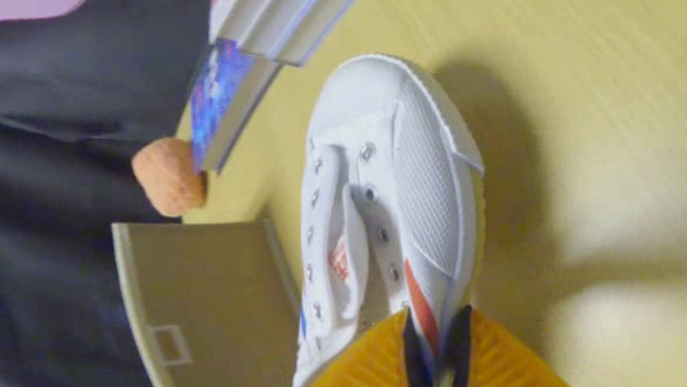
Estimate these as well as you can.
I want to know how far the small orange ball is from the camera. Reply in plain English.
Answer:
Close to 610 mm.
